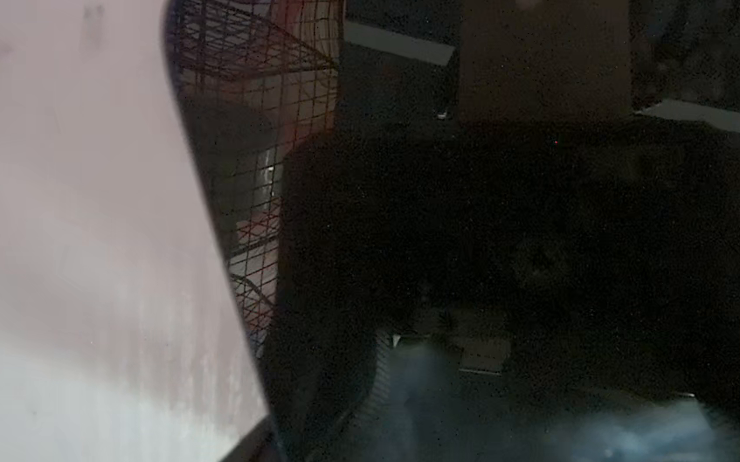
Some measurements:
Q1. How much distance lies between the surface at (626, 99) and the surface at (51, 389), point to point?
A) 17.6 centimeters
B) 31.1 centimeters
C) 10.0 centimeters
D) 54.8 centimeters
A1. C

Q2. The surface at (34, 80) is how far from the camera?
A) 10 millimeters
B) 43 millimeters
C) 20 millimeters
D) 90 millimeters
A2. D

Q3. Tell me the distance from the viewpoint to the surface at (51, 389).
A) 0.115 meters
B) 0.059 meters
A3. A

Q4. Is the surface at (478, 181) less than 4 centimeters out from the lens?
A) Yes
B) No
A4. B

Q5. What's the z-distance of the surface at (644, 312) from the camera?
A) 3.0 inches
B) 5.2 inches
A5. A

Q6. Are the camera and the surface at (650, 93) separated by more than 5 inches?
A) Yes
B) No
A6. B

